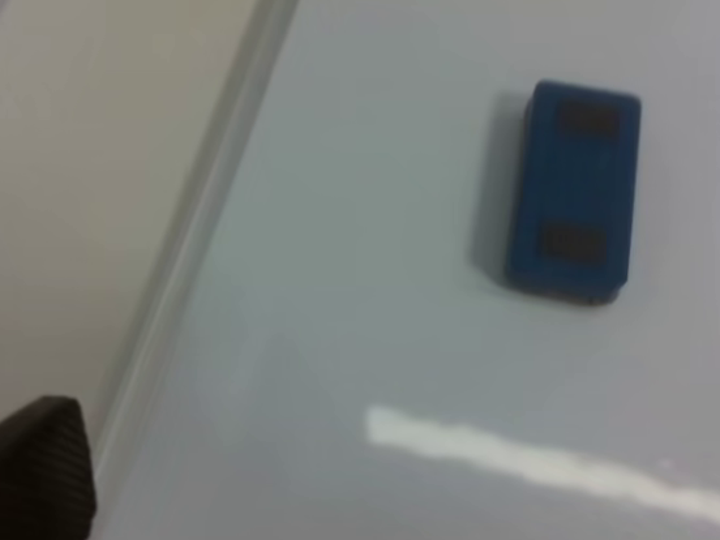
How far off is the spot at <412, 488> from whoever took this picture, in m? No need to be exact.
0.35
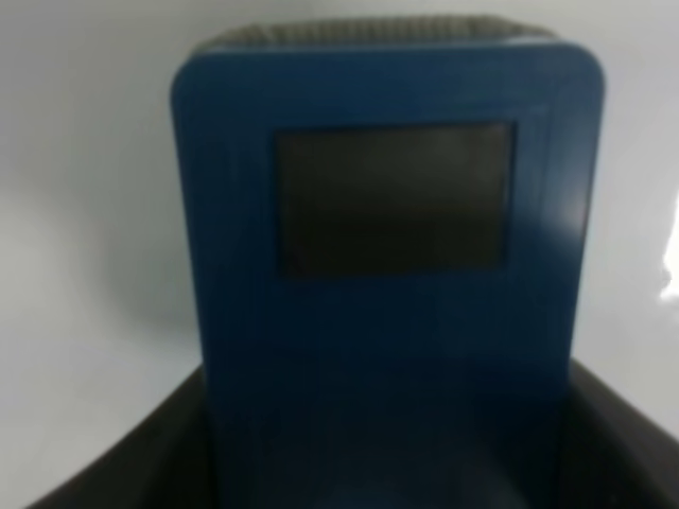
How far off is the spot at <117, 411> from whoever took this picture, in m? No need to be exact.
0.20
